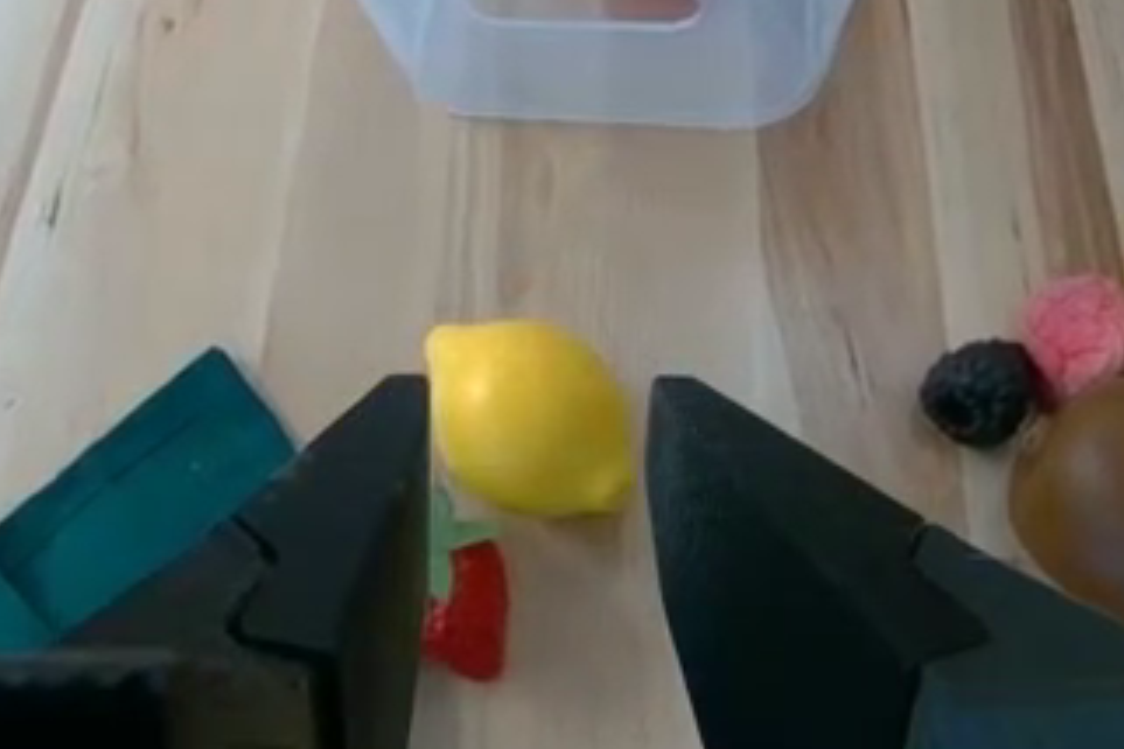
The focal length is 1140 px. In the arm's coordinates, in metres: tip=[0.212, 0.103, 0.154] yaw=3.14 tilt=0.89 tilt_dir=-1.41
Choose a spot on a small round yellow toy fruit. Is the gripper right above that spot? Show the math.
Small round yellow toy fruit: at (530, 407)
Spot straight below the gripper: (655, 697)
Offset right in the image ≈ -0.021 m
Offset up in the image ≈ 0.059 m
Image right, in the arm's axes = (cos(yaw), sin(yaw)) = (cos(3.14), sin(3.14)) = (-1.000, 0.002)
Image up, in the arm's axes = (-sin(yaw), cos(yaw)) = (-0.002, -1.000)
Move = offset right * image right + offset up * image up = -0.021 * (-1.000, 0.002) + 0.059 * (-0.002, -1.000) = (0.021, -0.059) m
New position = tip + move = (0.212, 0.103) + (0.021, -0.059) = (0.233, 0.044) m
Distance to move = sqrt(0.021^2 + (-0.059)^2) = 0.063 m
Lined up (within 0.02 m)? 0.063 >= 0.02, so no
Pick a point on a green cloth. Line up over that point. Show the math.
Green cloth: at (194, 449)
Spot straight below the gripper: (655, 697)
Offset right in the image ≈ -0.115 m
Offset up in the image ≈ 0.065 m
Image right, in the arm's axes = (cos(yaw), sin(yaw)) = (cos(3.14), sin(3.14)) = (-1.000, 0.002)
Image up, in the arm's axes = (-sin(yaw), cos(yaw)) = (-0.002, -1.000)
Move = offset right * image right + offset up * image up = -0.115 * (-1.000, 0.002) + 0.065 * (-0.002, -1.000) = (0.115, -0.065) m
New position = tip + move = (0.212, 0.103) + (0.115, -0.065) = (0.327, 0.038) m
Distance to move = sqrt(0.115^2 + (-0.065)^2) = 0.132 m
Already lined up (within 0.02 m)? 0.132 >= 0.02, so no
